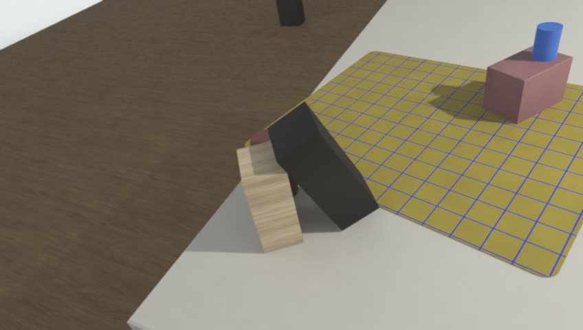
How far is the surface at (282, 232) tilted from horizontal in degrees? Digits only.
90

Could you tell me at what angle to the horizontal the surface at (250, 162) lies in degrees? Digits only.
0

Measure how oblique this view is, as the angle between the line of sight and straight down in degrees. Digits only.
53

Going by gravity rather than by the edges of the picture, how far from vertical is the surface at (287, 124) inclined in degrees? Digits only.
66

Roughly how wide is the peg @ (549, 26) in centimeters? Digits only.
2.2

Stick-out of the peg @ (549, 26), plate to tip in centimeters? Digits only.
3.2

